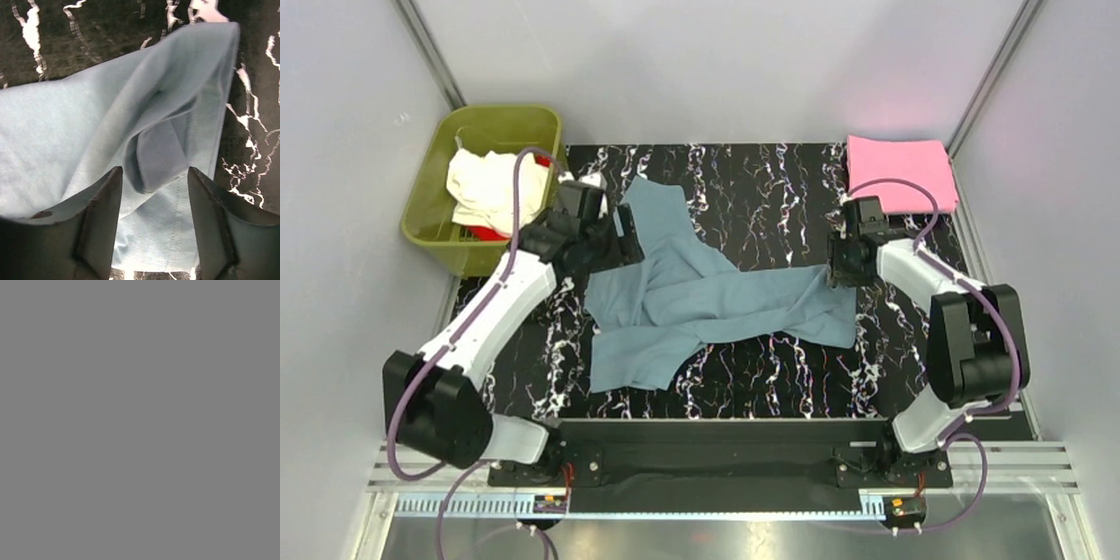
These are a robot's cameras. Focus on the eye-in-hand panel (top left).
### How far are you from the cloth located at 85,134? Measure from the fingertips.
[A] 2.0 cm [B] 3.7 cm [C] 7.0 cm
[C]

